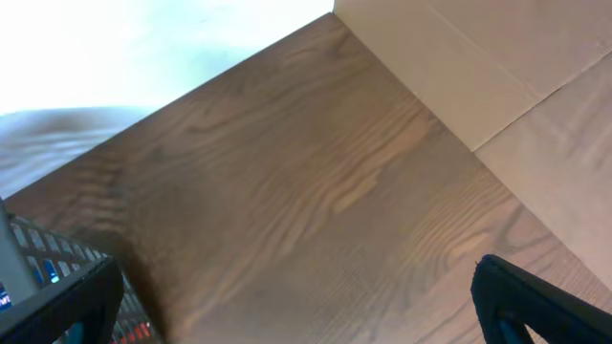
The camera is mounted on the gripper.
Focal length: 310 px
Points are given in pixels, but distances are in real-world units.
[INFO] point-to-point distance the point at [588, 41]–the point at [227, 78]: 21 inches
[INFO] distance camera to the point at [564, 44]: 14 inches
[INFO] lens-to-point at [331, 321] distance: 18 inches
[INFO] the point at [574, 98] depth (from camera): 15 inches
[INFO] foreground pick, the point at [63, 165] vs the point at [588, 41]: The point at [588, 41]
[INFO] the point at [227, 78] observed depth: 24 inches
